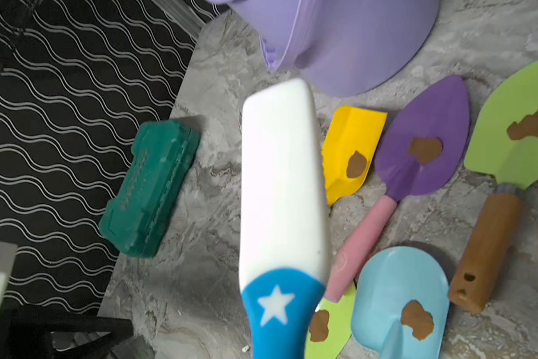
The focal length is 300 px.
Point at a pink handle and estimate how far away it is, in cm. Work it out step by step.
Position in the image: (359, 244)
Opposite edges: (326, 299), (388, 196)
Apparent size = sqrt((388 - 326)**2 + (299 - 196)**2) = 120 px
Real size ~ 10.3 cm
Distance from the camera = focal length * real size / apparent size = 300 * 10.3 / 120 = 25.8 cm
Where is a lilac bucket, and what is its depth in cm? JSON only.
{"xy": [342, 14], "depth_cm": 25.0}
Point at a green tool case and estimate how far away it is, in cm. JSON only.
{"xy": [134, 222], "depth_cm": 51.7}
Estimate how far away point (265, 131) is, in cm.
12.5
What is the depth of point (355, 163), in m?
0.32
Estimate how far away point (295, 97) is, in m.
0.13
